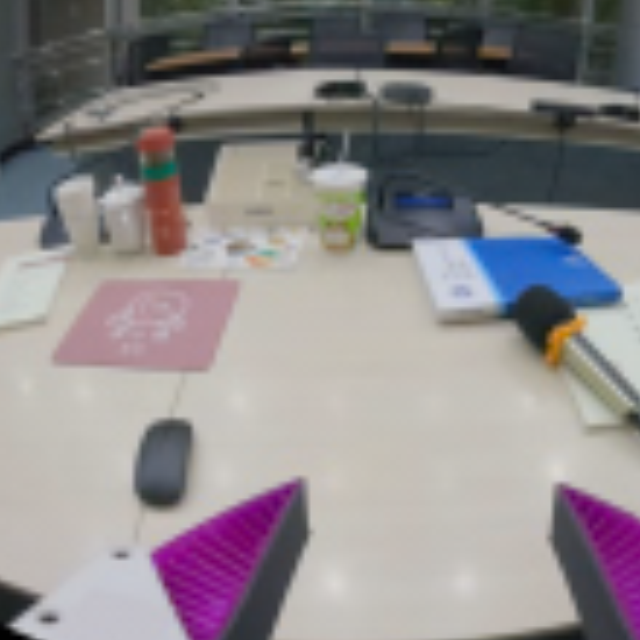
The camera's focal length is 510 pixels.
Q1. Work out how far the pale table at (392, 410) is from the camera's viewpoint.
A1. 561 mm

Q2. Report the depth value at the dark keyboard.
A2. Can't see any dark keyboard

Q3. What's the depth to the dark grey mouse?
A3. 486 mm

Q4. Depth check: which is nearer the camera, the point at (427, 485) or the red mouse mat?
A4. The point at (427, 485)

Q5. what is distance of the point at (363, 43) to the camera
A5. 2577 mm

